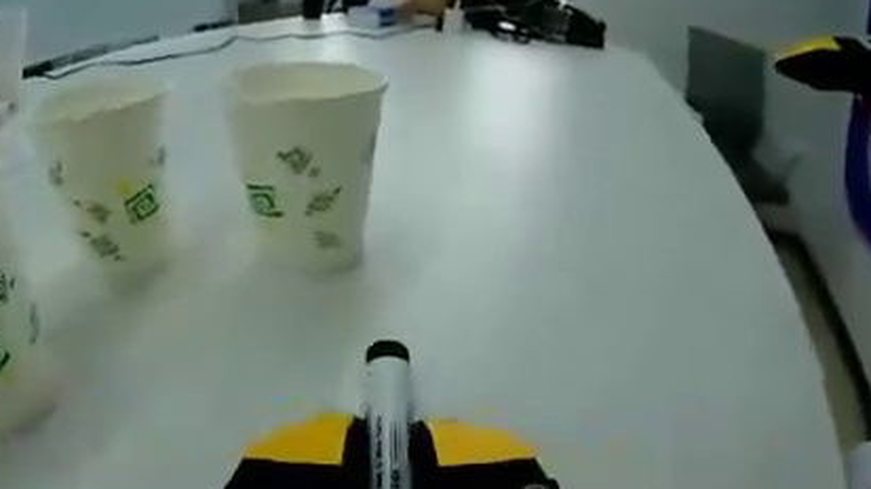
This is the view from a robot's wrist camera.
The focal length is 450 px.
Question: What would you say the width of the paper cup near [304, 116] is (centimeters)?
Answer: 5.5

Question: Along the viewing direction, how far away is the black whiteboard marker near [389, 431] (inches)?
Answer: 4.2

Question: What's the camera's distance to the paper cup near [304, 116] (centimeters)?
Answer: 15.5

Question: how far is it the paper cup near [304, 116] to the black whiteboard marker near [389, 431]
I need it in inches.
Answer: 4.2

